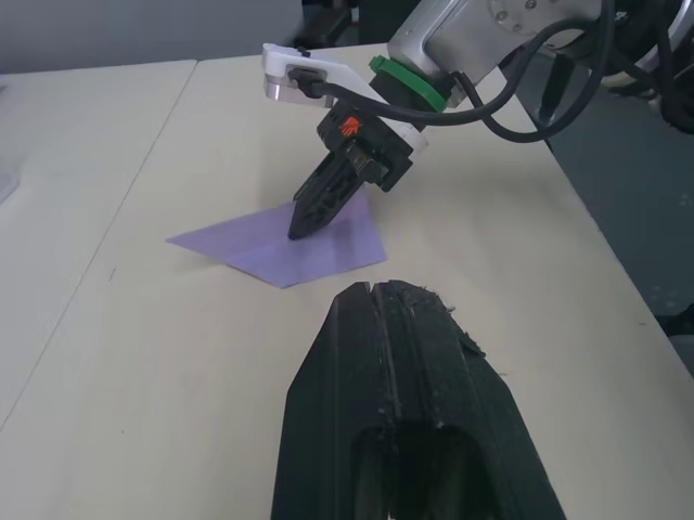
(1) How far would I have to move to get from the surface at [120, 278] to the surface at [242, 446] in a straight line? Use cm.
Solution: Just about 16.9 cm.
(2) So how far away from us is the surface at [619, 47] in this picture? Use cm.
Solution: 23.6 cm, roughly.
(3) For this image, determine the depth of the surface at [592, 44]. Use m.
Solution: Close to 0.232 m.
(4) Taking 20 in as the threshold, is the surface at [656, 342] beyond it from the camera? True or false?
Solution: False.
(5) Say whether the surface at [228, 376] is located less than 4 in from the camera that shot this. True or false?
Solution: False.
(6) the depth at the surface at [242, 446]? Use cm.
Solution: Its depth is about 22.2 cm.
